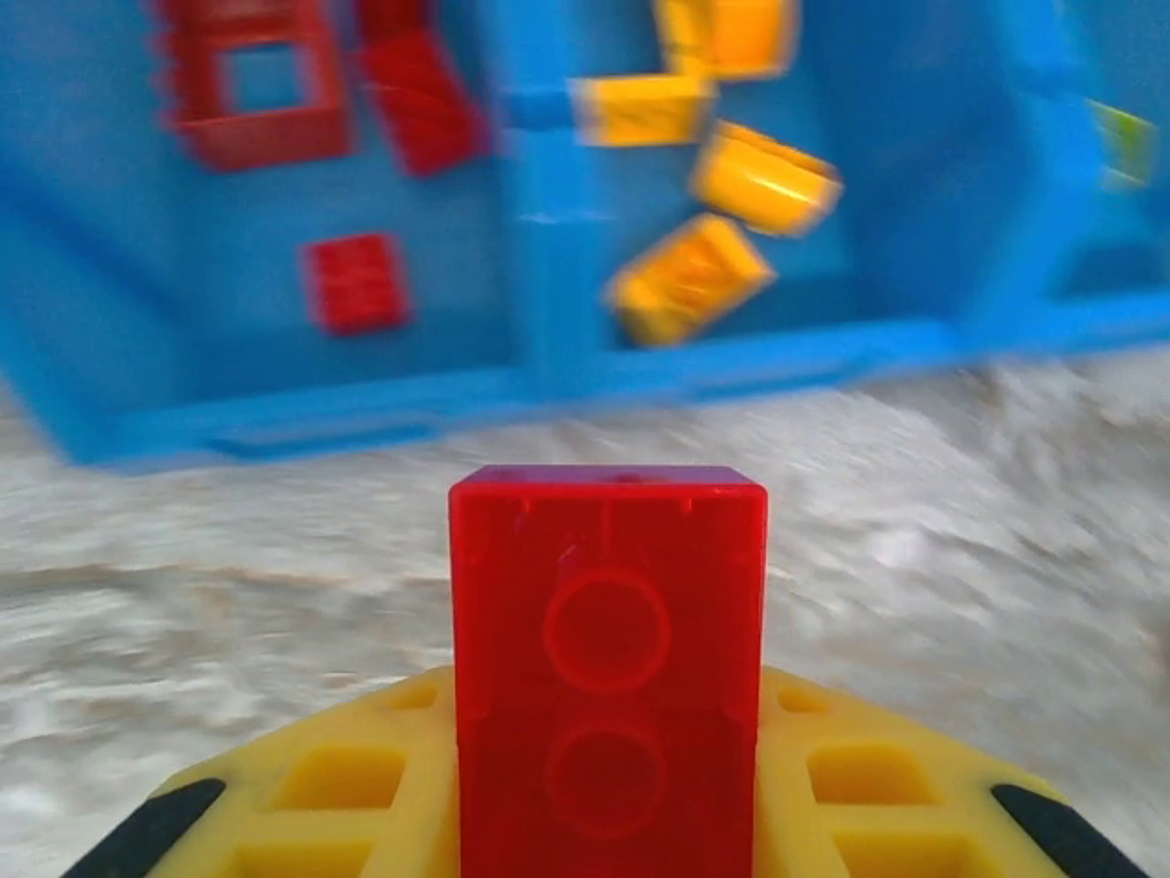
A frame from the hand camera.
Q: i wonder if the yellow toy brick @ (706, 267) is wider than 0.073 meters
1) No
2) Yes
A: 1
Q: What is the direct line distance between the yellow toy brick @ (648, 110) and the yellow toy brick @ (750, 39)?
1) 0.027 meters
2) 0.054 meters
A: 2
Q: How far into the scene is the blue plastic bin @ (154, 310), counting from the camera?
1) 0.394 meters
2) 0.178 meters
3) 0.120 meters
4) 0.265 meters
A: 4
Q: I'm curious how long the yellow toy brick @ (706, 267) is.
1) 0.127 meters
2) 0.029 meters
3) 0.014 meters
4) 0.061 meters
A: 4
